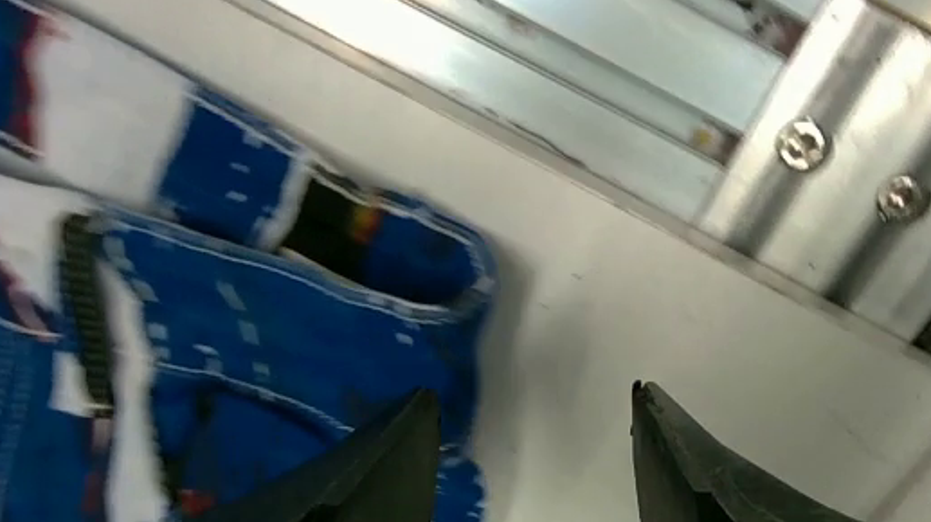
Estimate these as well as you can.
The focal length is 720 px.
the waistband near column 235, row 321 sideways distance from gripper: Left by 75mm.
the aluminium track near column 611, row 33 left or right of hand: Right.
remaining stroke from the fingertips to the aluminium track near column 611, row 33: 82mm.
